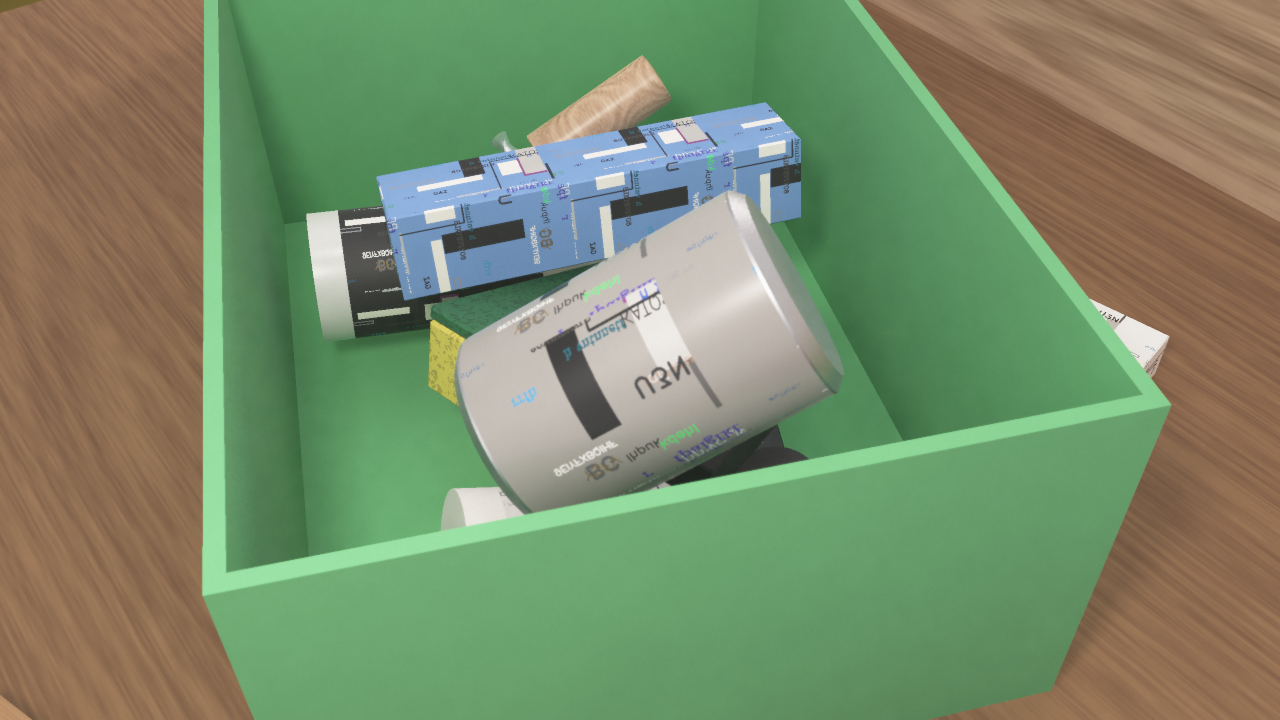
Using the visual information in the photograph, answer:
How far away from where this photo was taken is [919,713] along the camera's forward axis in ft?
1.644

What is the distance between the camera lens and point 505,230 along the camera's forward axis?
0.541 meters

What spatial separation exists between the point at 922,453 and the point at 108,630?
0.363m

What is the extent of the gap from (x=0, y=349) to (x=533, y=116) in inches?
12.49

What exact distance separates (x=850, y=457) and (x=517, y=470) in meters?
0.103

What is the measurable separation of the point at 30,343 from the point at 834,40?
1.479 ft

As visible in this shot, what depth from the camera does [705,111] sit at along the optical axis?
0.757 metres

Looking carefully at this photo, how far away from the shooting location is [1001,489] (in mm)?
407

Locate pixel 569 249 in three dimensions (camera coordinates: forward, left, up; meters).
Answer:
(0.555, 0.031, 0.049)

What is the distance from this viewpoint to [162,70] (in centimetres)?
86.9

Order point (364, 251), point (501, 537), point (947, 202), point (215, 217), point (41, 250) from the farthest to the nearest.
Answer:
point (41, 250) → point (364, 251) → point (947, 202) → point (215, 217) → point (501, 537)

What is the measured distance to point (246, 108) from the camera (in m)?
0.636

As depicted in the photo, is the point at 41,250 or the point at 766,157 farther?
the point at 41,250

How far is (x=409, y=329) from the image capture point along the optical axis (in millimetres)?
624

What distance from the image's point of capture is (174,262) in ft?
2.355

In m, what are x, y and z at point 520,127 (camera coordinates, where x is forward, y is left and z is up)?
(0.733, 0.070, 0.137)

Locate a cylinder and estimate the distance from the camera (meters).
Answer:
[608,106], 0.606 meters

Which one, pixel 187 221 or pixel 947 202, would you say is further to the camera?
pixel 187 221
